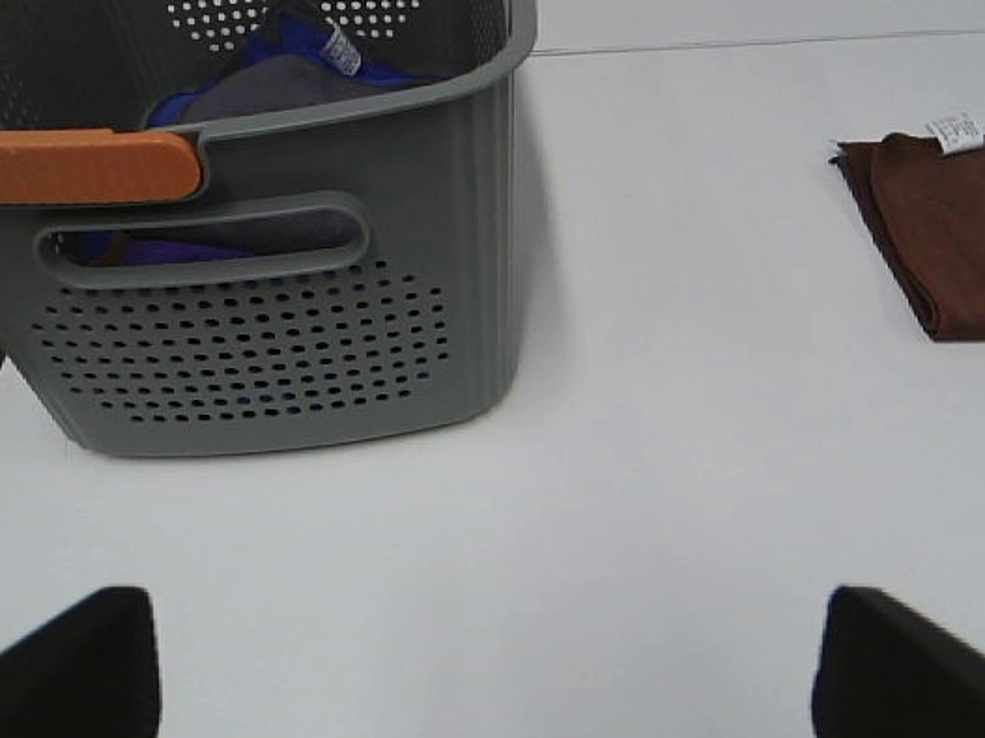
### My fingers vs the orange handle at x=45, y=165: how far apart, left to right?
left: 143 millimetres

### Give the along-axis distance from the fingertip plane to the orange handle at x=45, y=165.
approx. 215 millimetres

